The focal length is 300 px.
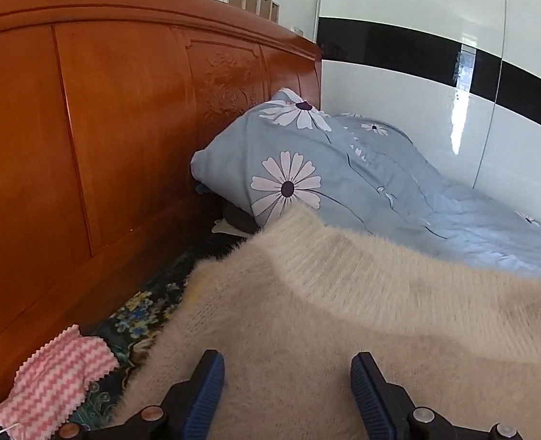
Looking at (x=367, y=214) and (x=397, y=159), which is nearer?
(x=367, y=214)

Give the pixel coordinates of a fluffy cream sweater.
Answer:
(351,349)

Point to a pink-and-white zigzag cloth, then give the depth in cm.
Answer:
(58, 388), 30.3 cm

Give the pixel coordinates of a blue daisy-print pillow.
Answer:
[289, 161]

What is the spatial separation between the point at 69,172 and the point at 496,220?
1262mm

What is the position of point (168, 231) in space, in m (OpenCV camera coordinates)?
(-0.220, 0.019, 0.619)

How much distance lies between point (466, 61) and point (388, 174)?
114.2 centimetres

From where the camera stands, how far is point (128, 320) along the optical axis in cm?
49.0

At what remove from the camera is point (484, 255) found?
618 mm

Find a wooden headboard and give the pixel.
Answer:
(39,157)

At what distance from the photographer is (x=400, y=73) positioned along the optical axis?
4.562 ft

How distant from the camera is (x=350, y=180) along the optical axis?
0.592 m

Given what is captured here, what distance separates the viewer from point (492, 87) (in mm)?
1179

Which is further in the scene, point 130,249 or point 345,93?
point 345,93

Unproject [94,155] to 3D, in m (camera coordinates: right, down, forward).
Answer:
(-0.280, -0.117, 0.414)

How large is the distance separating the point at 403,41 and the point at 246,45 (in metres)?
1.077

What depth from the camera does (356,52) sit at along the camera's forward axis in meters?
1.445

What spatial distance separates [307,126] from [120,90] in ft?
1.239

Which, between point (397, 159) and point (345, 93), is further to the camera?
point (345, 93)

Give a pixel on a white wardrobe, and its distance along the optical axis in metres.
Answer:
(471, 60), 1.182 metres

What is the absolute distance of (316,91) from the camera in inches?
50.61

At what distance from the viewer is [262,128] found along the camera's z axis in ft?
1.960
